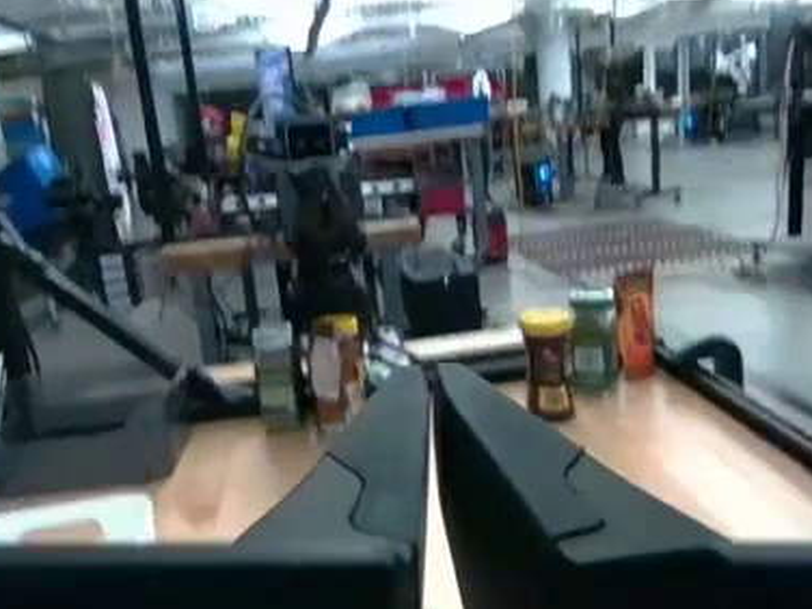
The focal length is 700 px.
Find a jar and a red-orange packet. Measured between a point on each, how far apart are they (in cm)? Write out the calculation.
Jar: pixel (590, 299), depth ≈ 73.2 cm
Red-orange packet: pixel (633, 286), depth ≈ 75.9 cm
Offset across the image ≈ 5.8 cm
Depth offset = 75.9 − 73.2 = 2.7 cm
Distance = √(offset across the image² + depth offset²) = √(5.8² + 2.7²) = 6.4 cm
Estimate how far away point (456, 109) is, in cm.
312.3
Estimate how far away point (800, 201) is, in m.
3.696
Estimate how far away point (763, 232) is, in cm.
387.7
